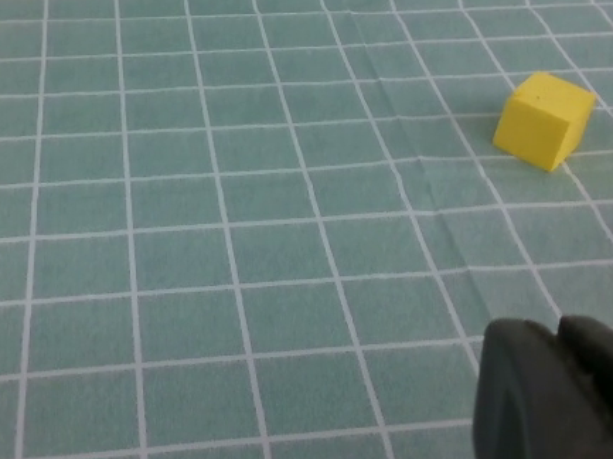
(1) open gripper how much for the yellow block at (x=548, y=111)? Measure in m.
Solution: About 0.045 m, judging by the image.
